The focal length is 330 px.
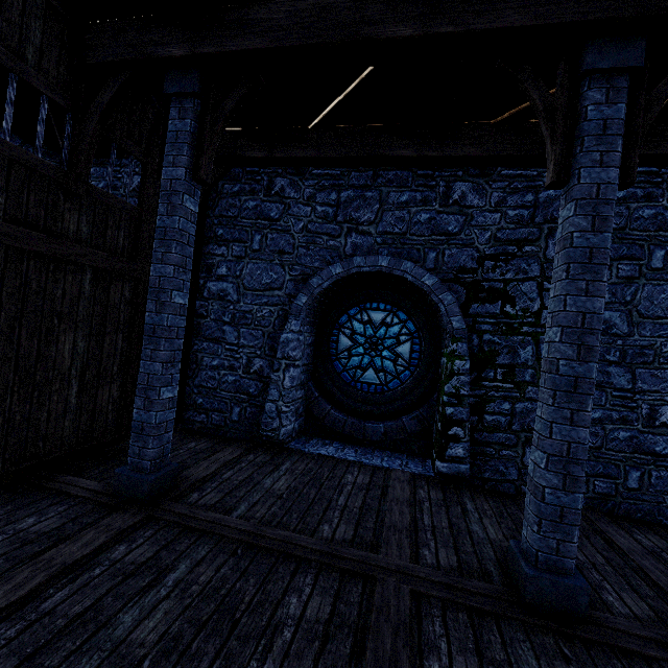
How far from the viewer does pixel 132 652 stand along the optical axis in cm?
232

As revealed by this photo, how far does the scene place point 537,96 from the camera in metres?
3.42

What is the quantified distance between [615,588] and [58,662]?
5.05 meters

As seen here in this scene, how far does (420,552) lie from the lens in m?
3.79

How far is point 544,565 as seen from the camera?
3146 mm

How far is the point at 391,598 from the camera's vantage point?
3041 mm

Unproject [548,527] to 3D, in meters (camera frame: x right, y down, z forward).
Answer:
(2.02, 1.83, 3.15)

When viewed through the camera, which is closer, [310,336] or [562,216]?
[562,216]

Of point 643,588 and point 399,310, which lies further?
point 399,310

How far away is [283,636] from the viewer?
2.58 meters

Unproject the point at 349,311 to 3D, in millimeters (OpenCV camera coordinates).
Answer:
(345, -512, 7621)

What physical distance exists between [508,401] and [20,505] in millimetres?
6964

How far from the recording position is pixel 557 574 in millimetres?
3100

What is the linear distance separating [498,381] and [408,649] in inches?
170

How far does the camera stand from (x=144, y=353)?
13.8ft

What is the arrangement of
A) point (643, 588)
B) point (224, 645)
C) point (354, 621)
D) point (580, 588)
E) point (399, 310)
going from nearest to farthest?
point (224, 645) < point (354, 621) < point (580, 588) < point (643, 588) < point (399, 310)

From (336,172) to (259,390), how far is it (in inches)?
182

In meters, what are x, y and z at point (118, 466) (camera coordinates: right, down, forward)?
(-3.26, 2.00, 5.06)

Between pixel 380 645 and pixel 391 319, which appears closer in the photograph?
pixel 380 645

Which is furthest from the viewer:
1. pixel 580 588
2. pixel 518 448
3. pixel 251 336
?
pixel 251 336

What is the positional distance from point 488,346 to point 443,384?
1.05 metres

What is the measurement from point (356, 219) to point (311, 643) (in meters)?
6.08

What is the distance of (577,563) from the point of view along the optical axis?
12.9 feet
